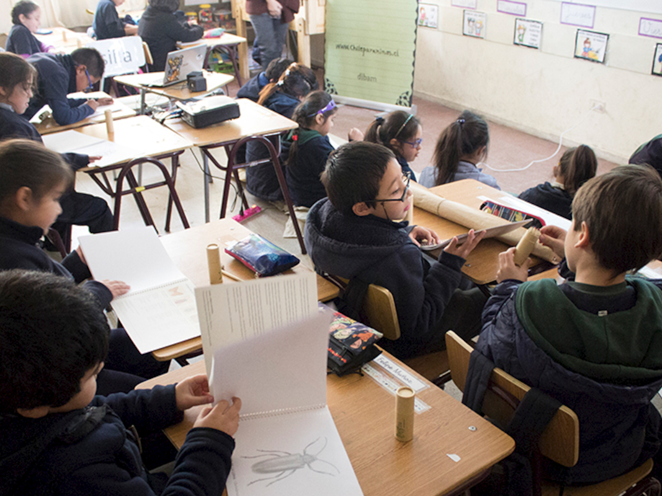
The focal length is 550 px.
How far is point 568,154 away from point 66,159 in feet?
7.42

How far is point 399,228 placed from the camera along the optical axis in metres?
1.68

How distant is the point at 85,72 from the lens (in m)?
3.61

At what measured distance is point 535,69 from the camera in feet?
15.9

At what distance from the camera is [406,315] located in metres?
1.62

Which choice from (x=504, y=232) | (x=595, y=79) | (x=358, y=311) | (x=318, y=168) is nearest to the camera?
(x=358, y=311)

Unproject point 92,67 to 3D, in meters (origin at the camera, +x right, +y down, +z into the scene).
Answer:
(-1.58, -1.19, 3.61)

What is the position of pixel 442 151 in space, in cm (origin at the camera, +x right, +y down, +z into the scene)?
(56, -49, 279)

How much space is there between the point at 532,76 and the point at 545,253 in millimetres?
3562

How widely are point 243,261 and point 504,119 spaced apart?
4276 millimetres

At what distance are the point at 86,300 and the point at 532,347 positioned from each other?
0.86 m

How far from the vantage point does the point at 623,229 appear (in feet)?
3.77

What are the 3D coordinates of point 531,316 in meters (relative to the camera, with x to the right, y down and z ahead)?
(0.42, 0.15, 1.18)

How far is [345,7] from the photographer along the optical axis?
546 cm

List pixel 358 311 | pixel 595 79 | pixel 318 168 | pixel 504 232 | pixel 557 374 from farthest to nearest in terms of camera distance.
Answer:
pixel 595 79
pixel 318 168
pixel 504 232
pixel 358 311
pixel 557 374

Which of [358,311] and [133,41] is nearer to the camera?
[358,311]

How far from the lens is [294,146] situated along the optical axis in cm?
312

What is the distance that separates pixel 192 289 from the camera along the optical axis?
165cm

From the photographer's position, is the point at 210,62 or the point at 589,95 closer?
the point at 589,95

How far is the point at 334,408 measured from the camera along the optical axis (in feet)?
3.83

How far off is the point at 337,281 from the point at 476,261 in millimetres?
507

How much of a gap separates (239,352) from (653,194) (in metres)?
0.89

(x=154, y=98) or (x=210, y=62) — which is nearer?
(x=154, y=98)
